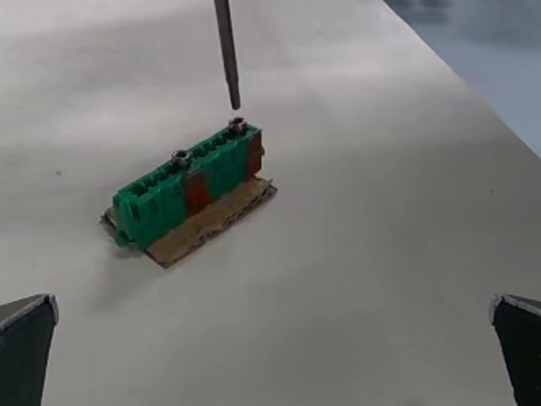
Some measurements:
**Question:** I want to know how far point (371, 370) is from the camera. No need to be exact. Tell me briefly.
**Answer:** Point (371, 370) appears at a camera distance of 0.14 meters.

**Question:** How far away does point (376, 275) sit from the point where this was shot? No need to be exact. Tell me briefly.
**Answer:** The range from the camera to point (376, 275) is 0.16 meters.

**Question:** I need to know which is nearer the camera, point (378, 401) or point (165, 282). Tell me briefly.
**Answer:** Of point (378, 401) and point (165, 282), the camera is closer to point (378, 401).

